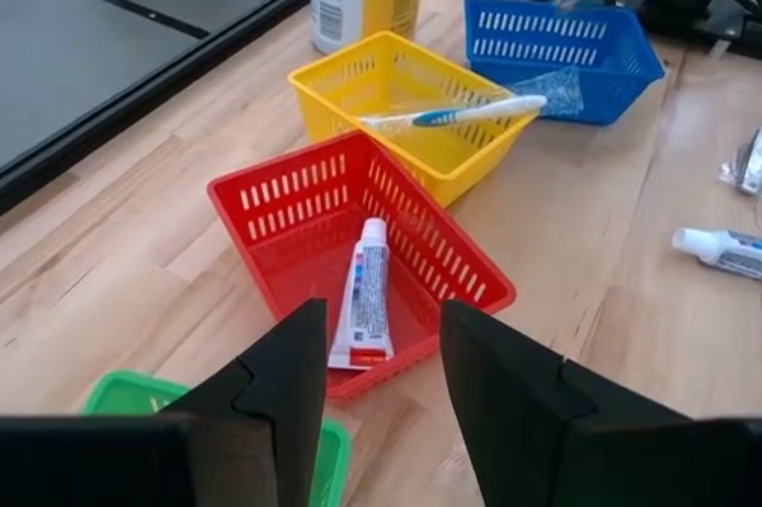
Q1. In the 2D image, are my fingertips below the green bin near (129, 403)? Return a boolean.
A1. False.

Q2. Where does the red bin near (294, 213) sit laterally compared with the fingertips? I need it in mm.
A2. Left by 43 mm.

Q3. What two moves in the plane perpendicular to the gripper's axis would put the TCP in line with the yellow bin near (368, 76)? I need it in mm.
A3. Right by 11 mm, up by 45 mm.

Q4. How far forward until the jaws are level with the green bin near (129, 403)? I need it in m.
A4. 0.077 m.

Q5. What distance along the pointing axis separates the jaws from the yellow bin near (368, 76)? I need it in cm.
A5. 34.0 cm.

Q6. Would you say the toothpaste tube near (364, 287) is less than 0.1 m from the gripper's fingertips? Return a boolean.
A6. False

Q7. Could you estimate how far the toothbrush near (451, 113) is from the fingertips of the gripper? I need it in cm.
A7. 27.5 cm.

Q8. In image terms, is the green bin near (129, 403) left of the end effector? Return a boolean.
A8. True

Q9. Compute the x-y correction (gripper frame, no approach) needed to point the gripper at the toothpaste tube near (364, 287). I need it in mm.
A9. Right by 2 mm, down by 68 mm.

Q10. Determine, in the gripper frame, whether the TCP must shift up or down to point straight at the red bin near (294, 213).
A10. Down.

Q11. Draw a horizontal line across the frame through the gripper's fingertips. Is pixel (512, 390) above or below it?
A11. Below.

